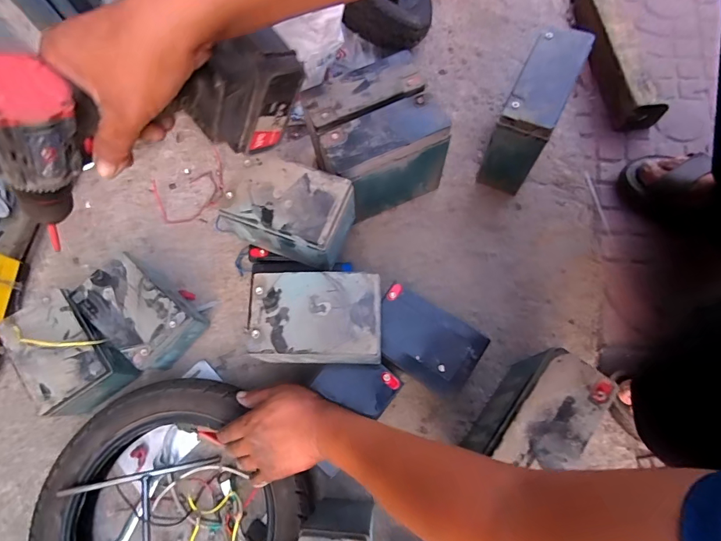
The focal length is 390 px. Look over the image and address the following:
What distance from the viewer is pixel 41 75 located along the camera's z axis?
25.1cm

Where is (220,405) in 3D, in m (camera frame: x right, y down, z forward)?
(-0.193, 0.187, 0.527)

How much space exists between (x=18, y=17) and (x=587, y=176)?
0.886 m

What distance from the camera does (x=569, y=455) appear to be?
0.398 m

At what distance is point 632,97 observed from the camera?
2.368ft

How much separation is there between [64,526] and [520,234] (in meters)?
0.788

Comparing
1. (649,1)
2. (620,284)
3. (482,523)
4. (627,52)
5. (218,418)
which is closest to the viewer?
(482,523)

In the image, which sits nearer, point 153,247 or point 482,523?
point 482,523

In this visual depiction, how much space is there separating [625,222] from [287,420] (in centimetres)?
67.4

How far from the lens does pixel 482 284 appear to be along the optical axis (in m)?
0.646

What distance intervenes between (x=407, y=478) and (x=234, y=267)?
1.541 feet

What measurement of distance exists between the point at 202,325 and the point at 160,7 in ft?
1.459

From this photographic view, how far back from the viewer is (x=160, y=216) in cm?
67.4

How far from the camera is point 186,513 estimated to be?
1.771 ft

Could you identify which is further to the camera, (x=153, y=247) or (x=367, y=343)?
(x=153, y=247)

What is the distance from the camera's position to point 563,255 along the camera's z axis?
0.668 m

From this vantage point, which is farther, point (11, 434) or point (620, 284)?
point (620, 284)

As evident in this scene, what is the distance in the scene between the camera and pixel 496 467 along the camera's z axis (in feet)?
0.969

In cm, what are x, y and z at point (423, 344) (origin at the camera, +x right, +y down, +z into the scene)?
(8.2, 9.8, 51.7)

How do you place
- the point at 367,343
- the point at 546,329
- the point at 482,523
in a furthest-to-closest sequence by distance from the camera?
the point at 546,329 > the point at 367,343 > the point at 482,523

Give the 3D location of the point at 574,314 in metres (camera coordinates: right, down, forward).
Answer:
(0.337, 0.071, 0.631)

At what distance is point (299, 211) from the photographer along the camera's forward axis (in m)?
0.487
